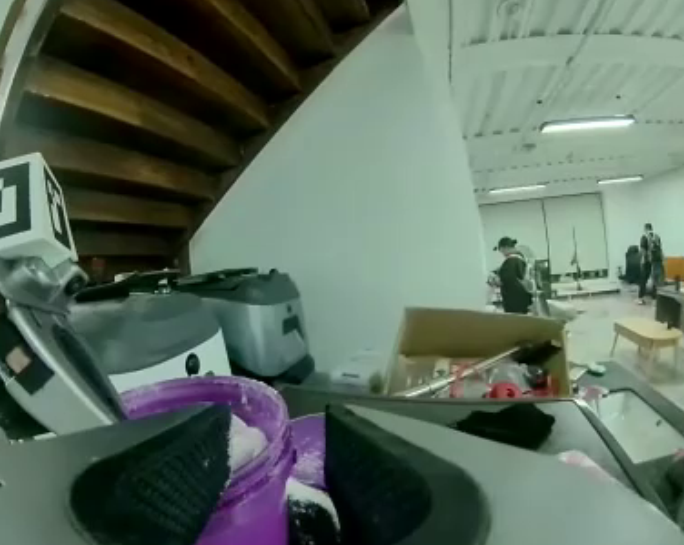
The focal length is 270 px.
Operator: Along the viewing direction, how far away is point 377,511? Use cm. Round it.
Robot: about 7 cm
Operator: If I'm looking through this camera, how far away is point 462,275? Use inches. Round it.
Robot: about 55 in
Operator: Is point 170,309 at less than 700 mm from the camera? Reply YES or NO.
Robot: YES
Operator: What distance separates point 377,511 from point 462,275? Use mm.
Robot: about 1451 mm
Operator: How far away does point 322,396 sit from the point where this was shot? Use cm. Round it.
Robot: about 53 cm
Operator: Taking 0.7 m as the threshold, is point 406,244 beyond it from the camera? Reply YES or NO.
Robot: YES
